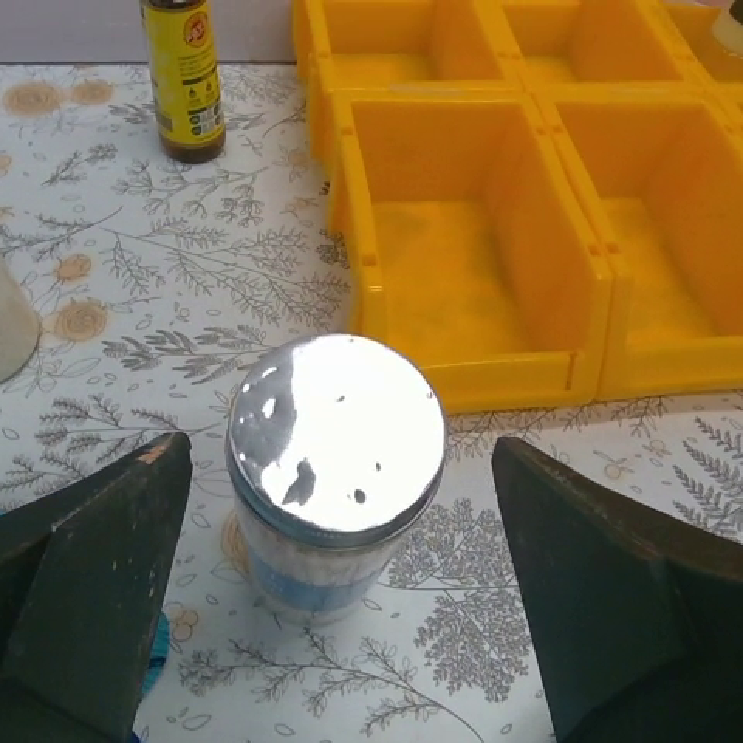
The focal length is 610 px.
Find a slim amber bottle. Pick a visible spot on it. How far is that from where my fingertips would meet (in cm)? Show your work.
Where the fingertips would meet: pixel (341, 450), depth ≈ 14.9 cm
Slim amber bottle: pixel (178, 23), depth ≈ 32.9 cm
Ahead = object depth - fingertip depth = 32.9 - 14.9 = 18.0 cm
Right of the fingertips ≈ -9.1 cm
Down from the fingertips ≈ -21.1 cm
Total distance = √(ahead² + right² + down²) = √(18.0² + (-9.1)² + (-21.1)²) = 29.2 cm
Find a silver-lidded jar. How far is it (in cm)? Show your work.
Pixel: (336, 421)
Opposite edges: (233, 407), (407, 531)
Apparent span = √((407 - 233)² + (531 - 407)²) = 214 px
True span ≈ 5.4 cm
Depth = focal length × true span / apparent span = 610 × 5.4 / 214 = 15.4 cm
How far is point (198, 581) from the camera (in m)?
0.274
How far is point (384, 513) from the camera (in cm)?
14.5
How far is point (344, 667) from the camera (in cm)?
26.2
